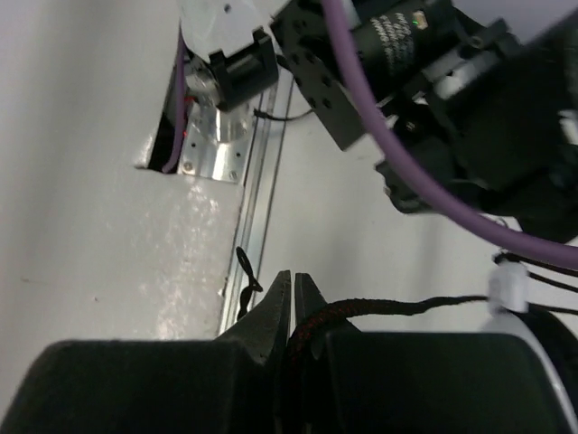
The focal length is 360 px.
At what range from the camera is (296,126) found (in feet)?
1.675

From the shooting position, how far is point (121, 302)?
430 mm

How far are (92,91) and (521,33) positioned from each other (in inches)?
27.15

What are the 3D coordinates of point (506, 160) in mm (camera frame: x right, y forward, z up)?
(77, 128, 21)

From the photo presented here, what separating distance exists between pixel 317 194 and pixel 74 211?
1.028ft

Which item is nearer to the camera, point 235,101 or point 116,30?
point 235,101

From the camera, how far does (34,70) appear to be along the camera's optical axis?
453 millimetres

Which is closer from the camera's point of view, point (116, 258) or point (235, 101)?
point (235, 101)

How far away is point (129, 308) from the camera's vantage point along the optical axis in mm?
431

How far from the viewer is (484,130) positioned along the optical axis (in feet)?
0.429

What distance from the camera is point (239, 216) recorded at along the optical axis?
47.5 centimetres

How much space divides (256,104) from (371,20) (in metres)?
0.365

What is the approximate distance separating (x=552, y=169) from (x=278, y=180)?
395 mm

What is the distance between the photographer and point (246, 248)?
1.548ft

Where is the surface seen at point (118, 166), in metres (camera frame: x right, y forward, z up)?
(-0.225, 0.455, 0.068)

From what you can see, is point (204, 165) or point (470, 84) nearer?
point (470, 84)

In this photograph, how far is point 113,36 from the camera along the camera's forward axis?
477 millimetres
